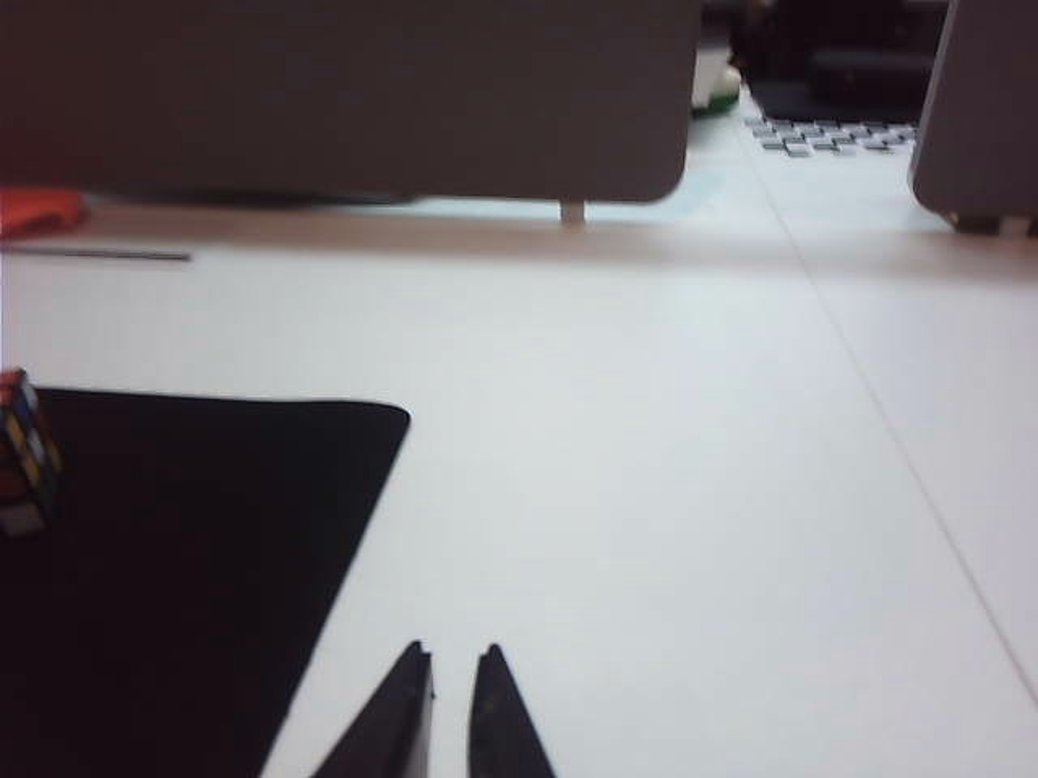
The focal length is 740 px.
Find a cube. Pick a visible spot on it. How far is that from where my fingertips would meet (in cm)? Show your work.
Where the fingertips would meet: pixel (459, 673), depth ≈ 9.6 cm
Cube: pixel (30, 461), depth ≈ 33.5 cm
Forward = object depth - fingertip depth = 33.5 - 9.6 = 23.9 cm
Right of the fingertips ≈ -21.7 cm
Down from the fingertips ≈ -0.3 cm
Total distance = sqrt(forward^2 + right^2 + down^2) = sqrt(23.9^2 + (-21.7)^2 + (-0.3)^2) = 32.3 cm
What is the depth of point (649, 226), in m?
0.706
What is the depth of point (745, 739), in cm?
25.6
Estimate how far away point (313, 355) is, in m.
0.491
